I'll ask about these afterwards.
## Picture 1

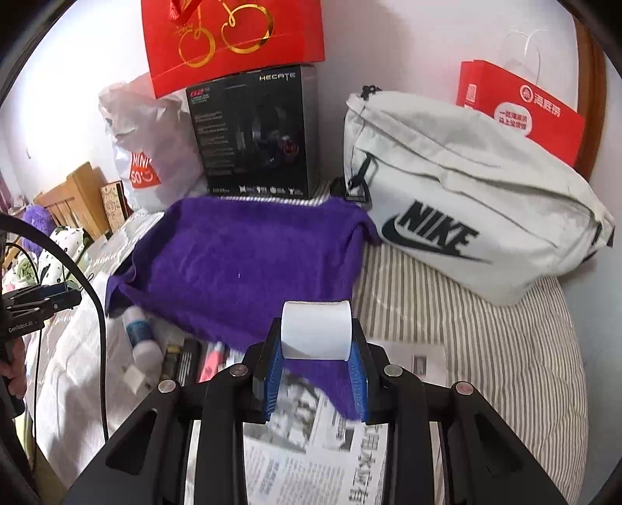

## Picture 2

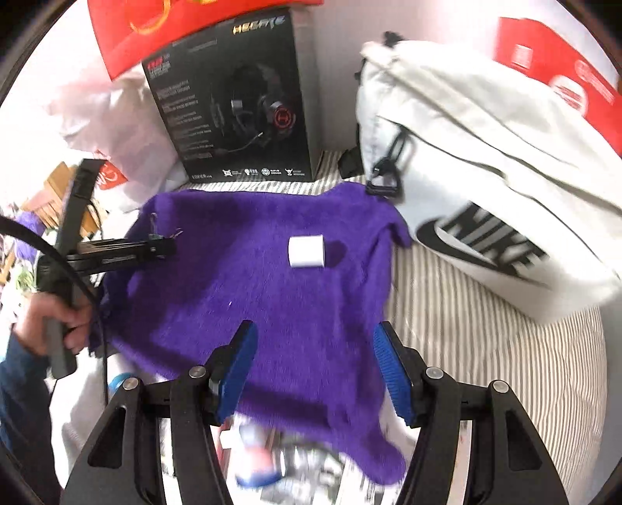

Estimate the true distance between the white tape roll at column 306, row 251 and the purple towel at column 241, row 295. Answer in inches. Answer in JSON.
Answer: {"result_in": 3.0}
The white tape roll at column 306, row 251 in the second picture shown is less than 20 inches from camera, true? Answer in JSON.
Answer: {"result": true}
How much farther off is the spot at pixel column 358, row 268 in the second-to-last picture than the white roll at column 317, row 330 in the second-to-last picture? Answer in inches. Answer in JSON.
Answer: {"result_in": 6.8}
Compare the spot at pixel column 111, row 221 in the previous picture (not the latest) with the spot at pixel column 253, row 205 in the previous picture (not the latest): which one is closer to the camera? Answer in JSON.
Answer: {"result": "spot at pixel column 253, row 205 in the previous picture (not the latest)"}
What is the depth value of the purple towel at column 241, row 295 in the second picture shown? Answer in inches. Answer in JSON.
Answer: {"result_in": 8.7}
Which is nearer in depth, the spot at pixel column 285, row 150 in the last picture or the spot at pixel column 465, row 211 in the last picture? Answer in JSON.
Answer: {"result": "spot at pixel column 465, row 211 in the last picture"}
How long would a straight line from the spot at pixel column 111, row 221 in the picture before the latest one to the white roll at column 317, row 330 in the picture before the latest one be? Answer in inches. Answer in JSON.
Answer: {"result_in": 39.1}
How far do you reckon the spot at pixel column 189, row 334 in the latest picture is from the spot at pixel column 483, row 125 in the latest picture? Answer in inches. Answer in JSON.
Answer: {"result_in": 12.7}
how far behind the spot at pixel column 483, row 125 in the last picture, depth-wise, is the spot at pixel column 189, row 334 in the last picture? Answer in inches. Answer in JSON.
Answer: {"result_in": 2.8}
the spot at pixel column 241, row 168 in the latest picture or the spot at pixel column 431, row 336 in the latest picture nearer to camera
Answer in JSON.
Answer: {"result": "spot at pixel column 431, row 336 in the latest picture"}
